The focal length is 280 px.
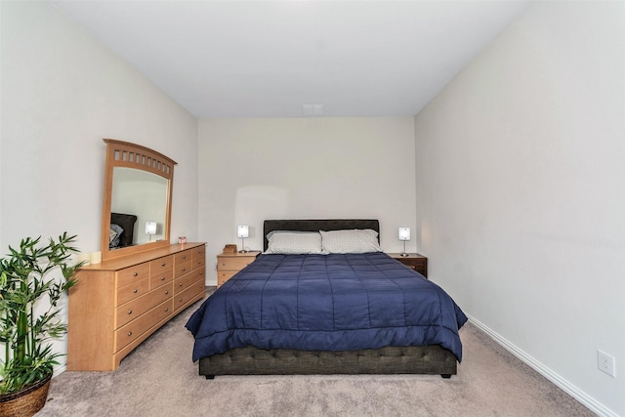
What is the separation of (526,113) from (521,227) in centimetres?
88

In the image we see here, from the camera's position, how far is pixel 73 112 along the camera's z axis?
2.29 meters

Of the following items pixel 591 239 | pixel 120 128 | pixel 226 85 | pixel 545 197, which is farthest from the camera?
pixel 226 85

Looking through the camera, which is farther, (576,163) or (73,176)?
(73,176)

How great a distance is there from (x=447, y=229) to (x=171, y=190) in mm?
3535

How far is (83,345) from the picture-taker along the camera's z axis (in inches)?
84.4

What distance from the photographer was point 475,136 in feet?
9.42

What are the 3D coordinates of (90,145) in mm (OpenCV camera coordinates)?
(-1936, -553, 2457)

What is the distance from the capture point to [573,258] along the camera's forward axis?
1812mm

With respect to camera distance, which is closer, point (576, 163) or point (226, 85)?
point (576, 163)

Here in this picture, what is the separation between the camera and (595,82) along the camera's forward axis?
1.67m

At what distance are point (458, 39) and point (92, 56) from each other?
128 inches

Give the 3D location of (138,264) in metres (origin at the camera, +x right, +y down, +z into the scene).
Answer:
(-1.49, 0.48, 2.42)

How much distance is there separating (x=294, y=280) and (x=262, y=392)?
0.80m

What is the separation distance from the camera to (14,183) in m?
1.84

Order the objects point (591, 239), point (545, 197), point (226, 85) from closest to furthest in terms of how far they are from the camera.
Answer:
point (591, 239), point (545, 197), point (226, 85)

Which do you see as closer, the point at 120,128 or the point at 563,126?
the point at 563,126

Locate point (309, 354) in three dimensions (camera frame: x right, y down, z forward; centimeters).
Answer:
(-2, 106, 204)

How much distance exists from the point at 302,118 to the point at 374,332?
3479 millimetres

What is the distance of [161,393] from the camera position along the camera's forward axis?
1897 mm

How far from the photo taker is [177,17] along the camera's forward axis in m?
2.23

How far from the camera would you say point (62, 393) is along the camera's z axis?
1.90 metres

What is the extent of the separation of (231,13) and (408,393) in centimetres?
304
